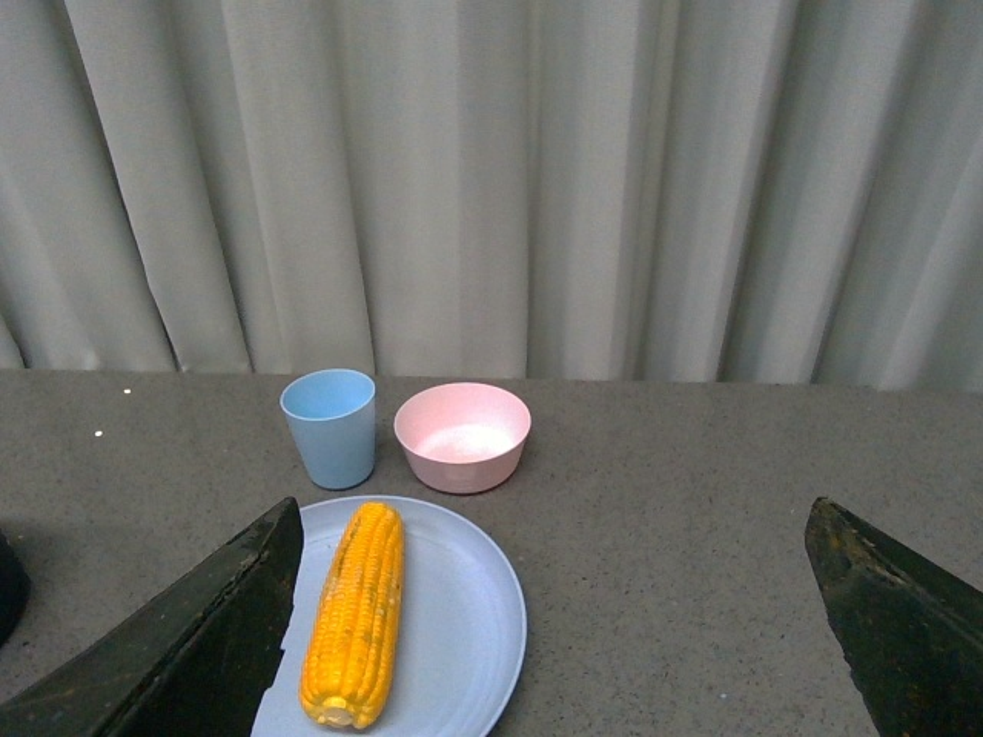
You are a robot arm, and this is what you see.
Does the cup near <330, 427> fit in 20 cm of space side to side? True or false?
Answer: True.
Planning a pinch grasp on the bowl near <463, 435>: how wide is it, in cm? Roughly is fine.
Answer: 11 cm.
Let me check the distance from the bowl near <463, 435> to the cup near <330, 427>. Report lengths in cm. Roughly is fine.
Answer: 14 cm.
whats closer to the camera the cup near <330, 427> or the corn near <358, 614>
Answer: The corn.
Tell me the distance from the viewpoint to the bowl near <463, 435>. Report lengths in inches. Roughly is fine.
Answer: 23 in.
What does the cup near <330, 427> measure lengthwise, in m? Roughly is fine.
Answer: 0.10 m.
